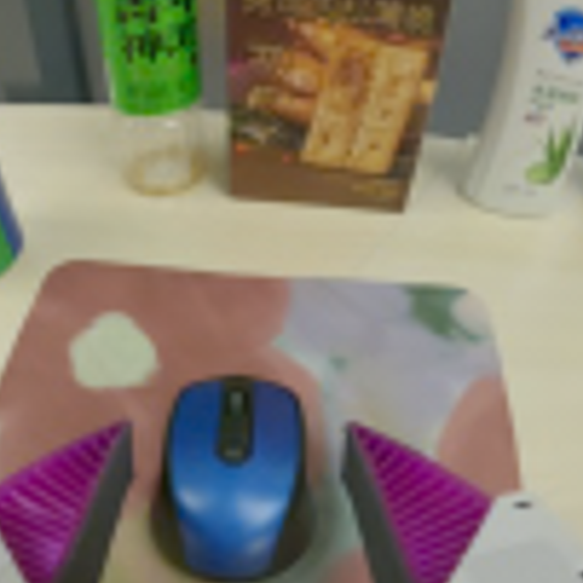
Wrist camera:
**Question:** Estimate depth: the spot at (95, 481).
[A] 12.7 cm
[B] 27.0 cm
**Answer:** A

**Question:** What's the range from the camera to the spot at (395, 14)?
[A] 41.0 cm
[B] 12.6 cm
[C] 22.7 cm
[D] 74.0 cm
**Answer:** C

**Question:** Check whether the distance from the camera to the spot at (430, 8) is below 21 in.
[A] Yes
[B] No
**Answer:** A

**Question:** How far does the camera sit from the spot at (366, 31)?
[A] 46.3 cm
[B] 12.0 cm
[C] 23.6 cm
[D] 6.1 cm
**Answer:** C

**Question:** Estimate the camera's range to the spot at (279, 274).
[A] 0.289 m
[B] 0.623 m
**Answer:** A

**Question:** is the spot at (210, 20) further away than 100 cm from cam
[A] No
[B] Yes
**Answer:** A

